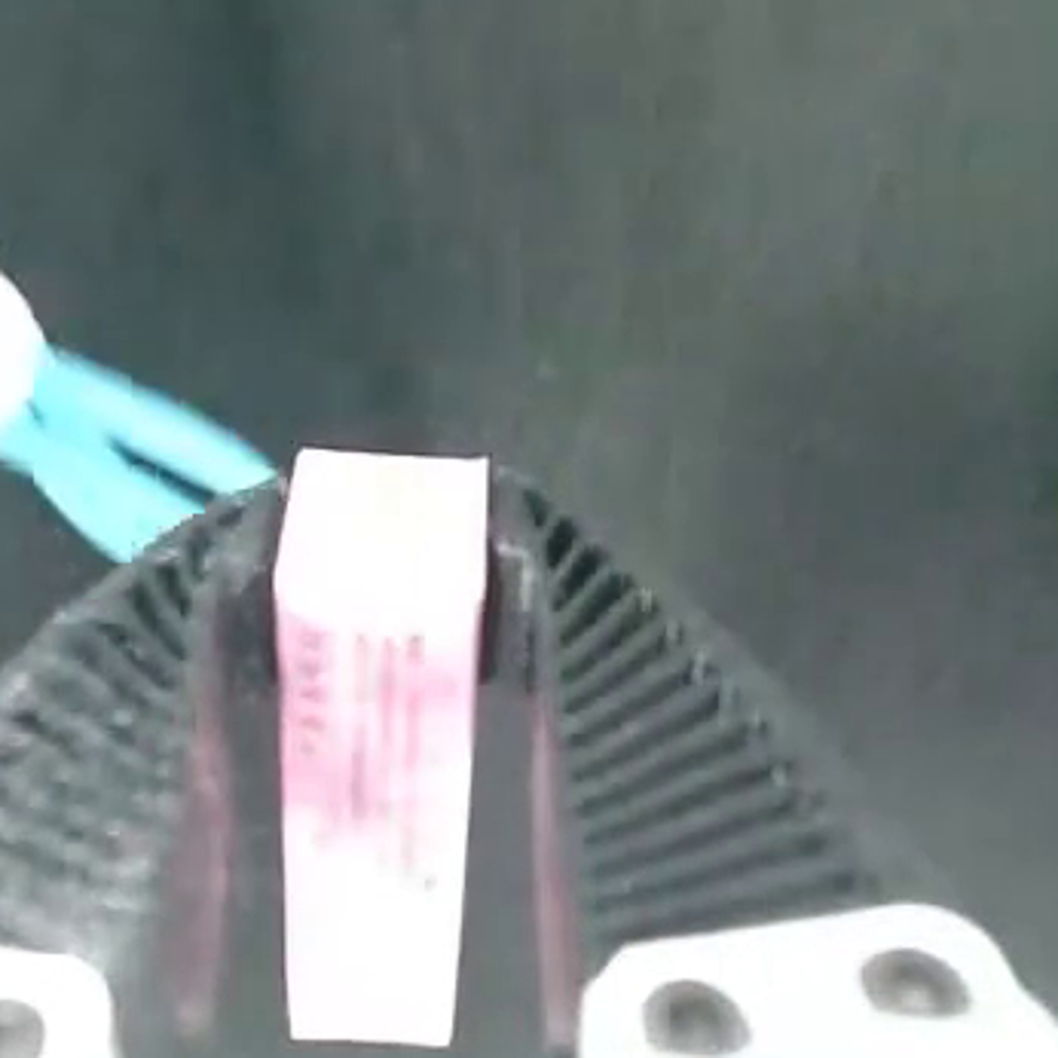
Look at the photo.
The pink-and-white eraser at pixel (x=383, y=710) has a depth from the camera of 11.9 centimetres.
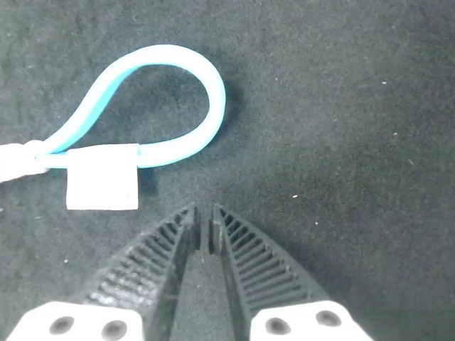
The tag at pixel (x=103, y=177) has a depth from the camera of 13.3 centimetres.
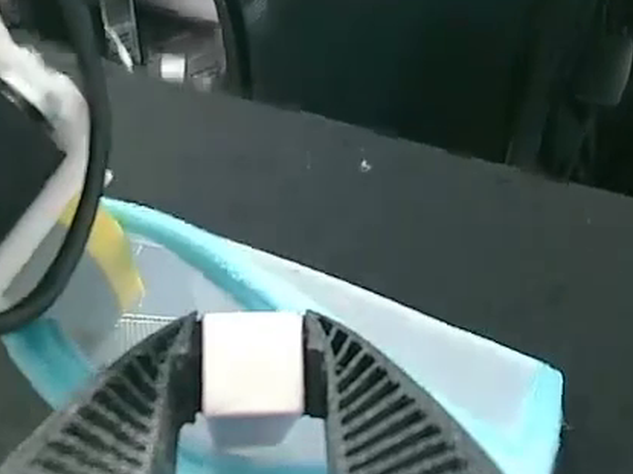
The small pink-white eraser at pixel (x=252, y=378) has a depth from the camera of 12.0 centimetres.
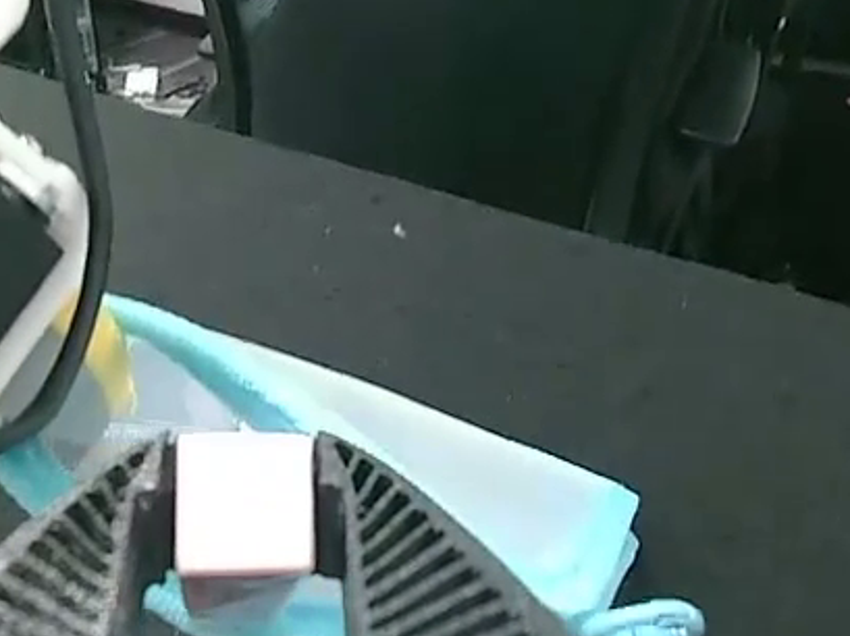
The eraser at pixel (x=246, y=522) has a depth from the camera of 12.0 centimetres.
